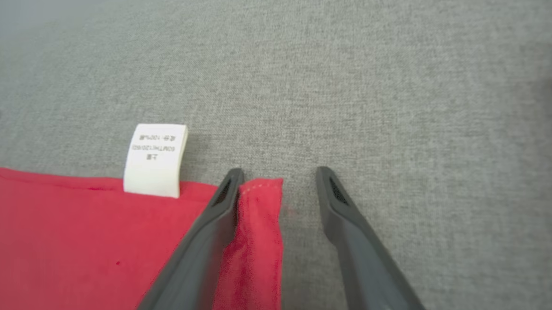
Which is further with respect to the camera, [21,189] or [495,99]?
[21,189]

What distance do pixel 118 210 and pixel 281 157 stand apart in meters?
0.082

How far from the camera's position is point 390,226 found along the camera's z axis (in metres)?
0.084

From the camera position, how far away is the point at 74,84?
16.6 centimetres

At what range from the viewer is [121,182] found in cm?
11.5

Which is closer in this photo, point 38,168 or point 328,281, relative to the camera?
point 328,281

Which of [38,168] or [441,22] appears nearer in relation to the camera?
[441,22]

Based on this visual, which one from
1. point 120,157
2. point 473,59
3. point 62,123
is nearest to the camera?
point 473,59

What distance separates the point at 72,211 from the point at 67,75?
125 millimetres

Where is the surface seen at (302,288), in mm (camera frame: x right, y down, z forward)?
(10, 48, 84)

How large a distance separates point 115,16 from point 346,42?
0.667 ft

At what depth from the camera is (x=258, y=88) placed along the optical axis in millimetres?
121

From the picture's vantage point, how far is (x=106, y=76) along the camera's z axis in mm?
159

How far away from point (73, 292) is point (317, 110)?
136mm

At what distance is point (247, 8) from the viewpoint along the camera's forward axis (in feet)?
0.500

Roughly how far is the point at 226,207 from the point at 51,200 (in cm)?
11.3

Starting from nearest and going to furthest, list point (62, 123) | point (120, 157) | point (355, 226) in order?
point (355, 226), point (120, 157), point (62, 123)

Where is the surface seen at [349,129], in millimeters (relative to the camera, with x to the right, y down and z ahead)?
(32, -11, 101)

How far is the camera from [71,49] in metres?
0.191

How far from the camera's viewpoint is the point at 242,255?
3.43 inches

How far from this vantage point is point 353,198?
0.090 metres

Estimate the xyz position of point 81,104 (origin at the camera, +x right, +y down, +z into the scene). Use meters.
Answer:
(-0.133, -0.035, 0.154)

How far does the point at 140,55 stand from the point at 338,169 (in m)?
0.155
